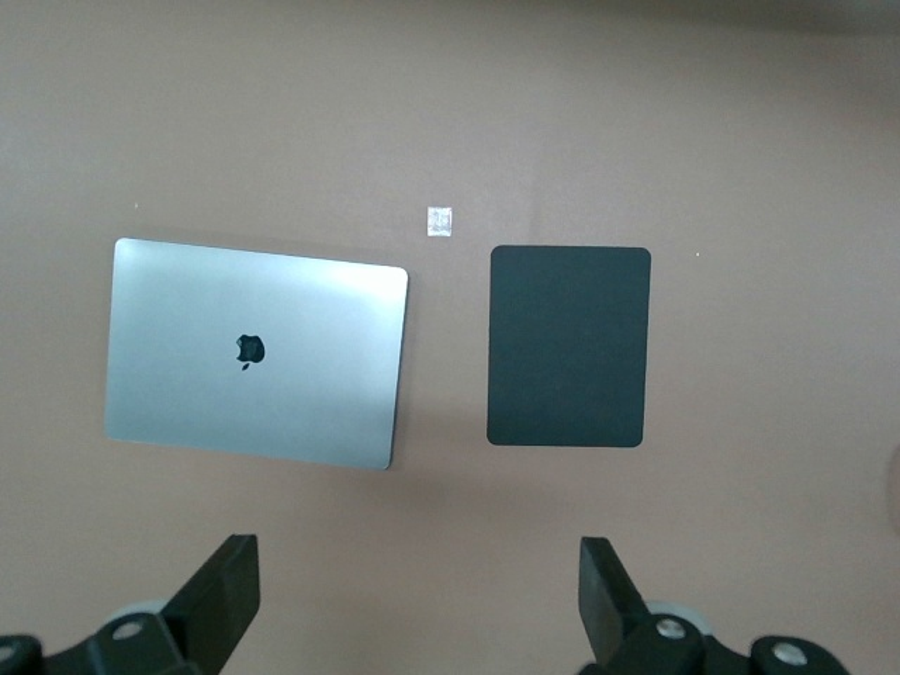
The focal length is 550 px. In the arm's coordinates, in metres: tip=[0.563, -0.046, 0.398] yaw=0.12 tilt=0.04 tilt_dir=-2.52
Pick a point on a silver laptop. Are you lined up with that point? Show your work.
Silver laptop: pixel (248, 352)
Spot straight below the gripper: (457, 362)
Offset right in the image: about -0.214 m
Offset up in the image: about 0.016 m
Image right, in the arm's axes = (cos(yaw), sin(yaw)) = (cos(0.12), sin(0.12)) = (0.993, 0.120)
Image up, in the arm's axes = (-sin(yaw), cos(yaw)) = (-0.120, 0.993)
Move = offset right * image right + offset up * image up = -0.214 * (0.993, 0.120) + 0.016 * (-0.120, 0.993) = (-0.214, -0.010) m
Target = tip + move = (0.563, -0.046) + (-0.214, -0.010) = (0.349, -0.056) m
Length of the move = sqrt((-0.214)^2 + (-0.010)^2) = 0.214 m
Lined up (within 0.02 m)? 0.214 >= 0.02, so no
